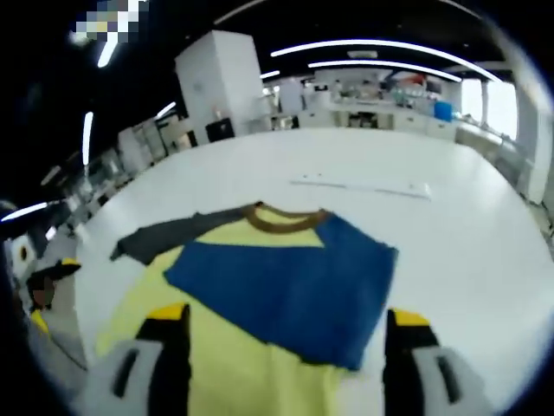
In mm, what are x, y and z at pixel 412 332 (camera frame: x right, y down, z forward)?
(65, 55, 64)

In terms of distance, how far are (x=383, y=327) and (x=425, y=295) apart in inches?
2.52

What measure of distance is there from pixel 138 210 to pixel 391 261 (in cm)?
75.4

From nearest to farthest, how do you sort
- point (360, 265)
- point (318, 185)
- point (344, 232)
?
point (360, 265) → point (344, 232) → point (318, 185)

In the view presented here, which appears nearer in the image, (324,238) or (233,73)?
(324,238)

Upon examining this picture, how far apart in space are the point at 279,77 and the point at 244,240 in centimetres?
678.2

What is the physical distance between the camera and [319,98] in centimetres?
175.7

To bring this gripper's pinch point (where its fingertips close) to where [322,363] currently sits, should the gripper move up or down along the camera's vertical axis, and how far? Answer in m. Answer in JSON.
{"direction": "down", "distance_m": 0.063}

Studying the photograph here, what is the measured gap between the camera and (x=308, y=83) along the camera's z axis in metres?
4.67

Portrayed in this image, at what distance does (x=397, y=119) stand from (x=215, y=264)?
2.22 meters

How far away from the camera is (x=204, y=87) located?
1.92m

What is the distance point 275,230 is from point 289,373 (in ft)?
0.64

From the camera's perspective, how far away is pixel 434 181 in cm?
30.4

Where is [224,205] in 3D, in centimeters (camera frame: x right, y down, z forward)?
(-12.8, -4.0, 37.4)

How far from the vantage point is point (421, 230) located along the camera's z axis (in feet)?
0.70

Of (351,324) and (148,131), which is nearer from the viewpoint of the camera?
(351,324)

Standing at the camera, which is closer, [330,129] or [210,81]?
[330,129]

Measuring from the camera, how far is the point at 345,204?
29.7 centimetres

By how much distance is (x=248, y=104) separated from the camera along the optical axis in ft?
7.61

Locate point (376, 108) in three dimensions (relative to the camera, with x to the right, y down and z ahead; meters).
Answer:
(1.128, -1.427, 1.704)

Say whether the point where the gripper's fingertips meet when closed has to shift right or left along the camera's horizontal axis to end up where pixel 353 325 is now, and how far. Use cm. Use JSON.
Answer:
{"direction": "right", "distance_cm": 5.2}

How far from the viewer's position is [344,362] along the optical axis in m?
0.11

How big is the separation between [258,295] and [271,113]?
2502 mm

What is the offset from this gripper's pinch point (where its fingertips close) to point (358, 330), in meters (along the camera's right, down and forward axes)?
(0.056, 0.040, 0.007)

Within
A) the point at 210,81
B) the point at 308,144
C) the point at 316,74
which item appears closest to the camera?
the point at 308,144

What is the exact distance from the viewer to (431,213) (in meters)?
0.23

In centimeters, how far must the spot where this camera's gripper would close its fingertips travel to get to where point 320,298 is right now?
5.5
